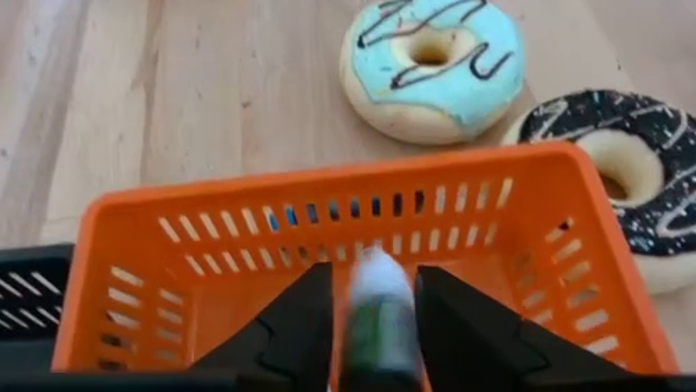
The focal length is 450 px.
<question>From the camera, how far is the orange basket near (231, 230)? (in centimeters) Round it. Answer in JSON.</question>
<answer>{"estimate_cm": 15}</answer>
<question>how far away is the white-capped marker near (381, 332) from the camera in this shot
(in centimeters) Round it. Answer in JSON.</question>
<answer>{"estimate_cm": 9}</answer>
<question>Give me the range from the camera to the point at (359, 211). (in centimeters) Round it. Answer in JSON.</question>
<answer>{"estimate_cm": 15}</answer>
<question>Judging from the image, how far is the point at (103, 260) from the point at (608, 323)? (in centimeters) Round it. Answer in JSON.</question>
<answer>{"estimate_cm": 14}</answer>
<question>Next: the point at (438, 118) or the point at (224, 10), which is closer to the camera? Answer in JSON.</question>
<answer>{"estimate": "point at (438, 118)"}</answer>
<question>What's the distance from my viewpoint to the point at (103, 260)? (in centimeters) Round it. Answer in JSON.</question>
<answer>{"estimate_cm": 13}</answer>
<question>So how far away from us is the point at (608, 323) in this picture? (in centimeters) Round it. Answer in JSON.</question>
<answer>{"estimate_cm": 12}</answer>
